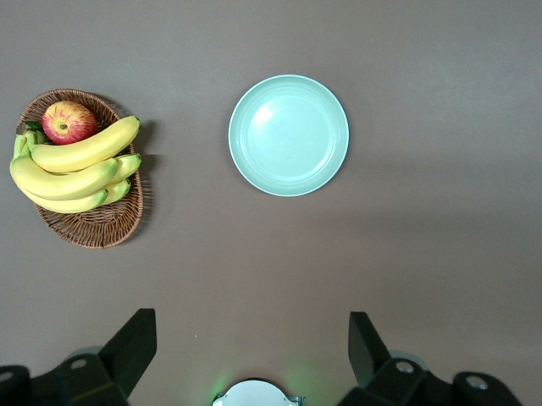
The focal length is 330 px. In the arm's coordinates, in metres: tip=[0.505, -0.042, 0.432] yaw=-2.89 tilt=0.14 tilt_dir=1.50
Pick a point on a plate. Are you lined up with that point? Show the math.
Plate: pixel (289, 124)
Where the gripper would land: (278, 190)
Offset right in the picture ≈ 0.019 m
Offset up in the picture ≈ 0.112 m
Picture right, in the arm's axes = (cos(yaw), sin(yaw)) = (cos(-2.89), sin(-2.89)) = (-0.969, -0.249)
Picture up, in the arm's axes = (-sin(yaw), cos(yaw)) = (0.249, -0.969)
Move = offset right × picture right + offset up × picture up = 0.019 × (-0.969, -0.249) + 0.112 × (0.249, -0.969) = (0.009, -0.113) m
New position = tip + move = (0.505, -0.042) + (0.009, -0.113) = (0.514, -0.155) m
Length of the move = √(0.009² + (-0.113)²) = 0.113 m
Lined up (within 0.02 m)? 0.113 ≥ 0.02, so no
